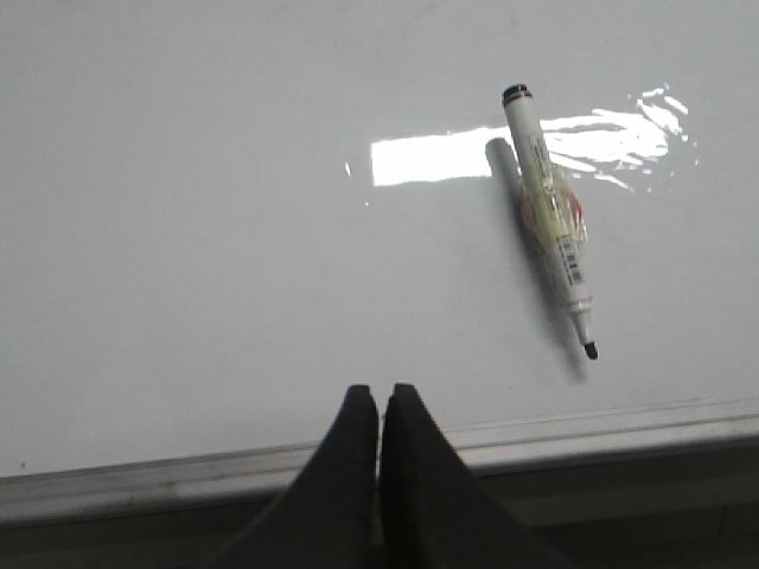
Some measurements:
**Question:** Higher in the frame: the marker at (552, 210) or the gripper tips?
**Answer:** The marker at (552, 210).

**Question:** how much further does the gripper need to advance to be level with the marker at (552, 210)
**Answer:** About 180 millimetres.

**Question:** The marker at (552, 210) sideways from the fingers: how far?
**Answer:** Right by 87 millimetres.

